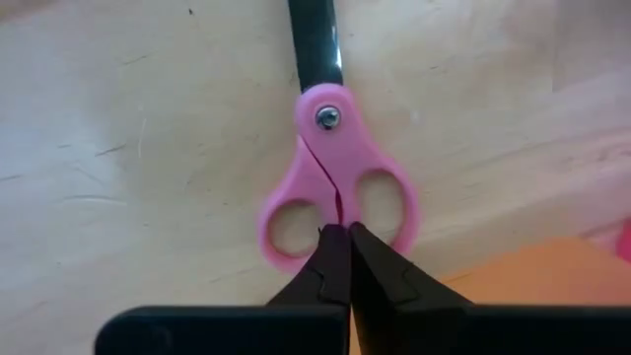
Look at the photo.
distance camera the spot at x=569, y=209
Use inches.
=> 4.7in
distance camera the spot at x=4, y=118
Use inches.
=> 3.1in
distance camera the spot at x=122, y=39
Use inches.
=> 2.9in
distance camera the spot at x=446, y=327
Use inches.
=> 1.6in
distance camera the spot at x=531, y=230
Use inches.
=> 4.8in
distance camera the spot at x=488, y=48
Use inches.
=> 3.3in
